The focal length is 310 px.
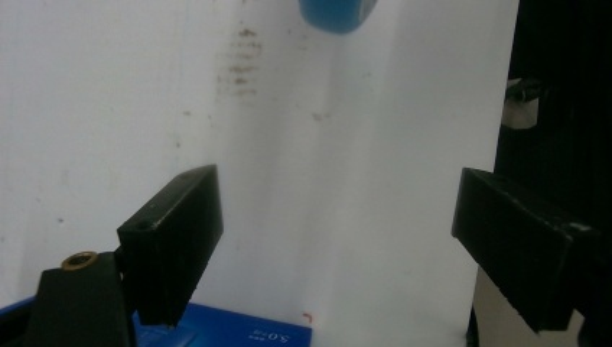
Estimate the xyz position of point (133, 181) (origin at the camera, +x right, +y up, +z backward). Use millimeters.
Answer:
(-171, -8, -309)

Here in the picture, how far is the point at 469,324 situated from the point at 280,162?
227mm

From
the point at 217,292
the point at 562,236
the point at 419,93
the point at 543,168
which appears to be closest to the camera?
the point at 562,236

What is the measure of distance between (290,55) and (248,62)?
0.040 m

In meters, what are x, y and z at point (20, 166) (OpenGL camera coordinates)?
(-0.294, 0.007, -0.320)

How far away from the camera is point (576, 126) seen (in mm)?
388

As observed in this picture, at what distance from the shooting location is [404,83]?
0.283 metres

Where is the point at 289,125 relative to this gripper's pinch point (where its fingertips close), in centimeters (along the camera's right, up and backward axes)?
(-2.5, 5.3, -17.9)

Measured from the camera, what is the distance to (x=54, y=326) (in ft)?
0.166

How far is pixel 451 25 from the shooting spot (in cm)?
27.8

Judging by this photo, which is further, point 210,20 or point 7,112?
point 7,112

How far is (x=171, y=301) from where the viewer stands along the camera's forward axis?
74 mm

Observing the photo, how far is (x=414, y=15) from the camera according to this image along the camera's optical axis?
0.922 ft

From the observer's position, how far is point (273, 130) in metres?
0.294

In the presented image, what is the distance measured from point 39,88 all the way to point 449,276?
1.446 ft

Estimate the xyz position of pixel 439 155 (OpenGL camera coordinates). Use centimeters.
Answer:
(12.0, 1.7, -28.1)

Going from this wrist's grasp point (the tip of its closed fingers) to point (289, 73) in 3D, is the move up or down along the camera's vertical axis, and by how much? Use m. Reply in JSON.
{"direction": "up", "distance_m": 0.101}

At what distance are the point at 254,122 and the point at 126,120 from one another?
130 mm

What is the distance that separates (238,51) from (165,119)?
97mm

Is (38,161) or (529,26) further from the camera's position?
(529,26)

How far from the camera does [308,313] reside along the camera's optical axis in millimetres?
294

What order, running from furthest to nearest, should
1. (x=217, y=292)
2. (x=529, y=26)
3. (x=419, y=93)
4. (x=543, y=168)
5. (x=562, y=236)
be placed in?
(x=529, y=26), (x=543, y=168), (x=217, y=292), (x=419, y=93), (x=562, y=236)

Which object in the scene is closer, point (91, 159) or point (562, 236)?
point (562, 236)

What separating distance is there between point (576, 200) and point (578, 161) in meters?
0.047

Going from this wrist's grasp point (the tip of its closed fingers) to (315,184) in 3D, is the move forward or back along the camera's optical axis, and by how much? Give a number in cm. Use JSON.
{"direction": "forward", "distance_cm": 17.8}

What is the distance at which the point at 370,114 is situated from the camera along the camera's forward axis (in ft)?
0.937

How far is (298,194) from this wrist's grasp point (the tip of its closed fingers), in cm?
18.1
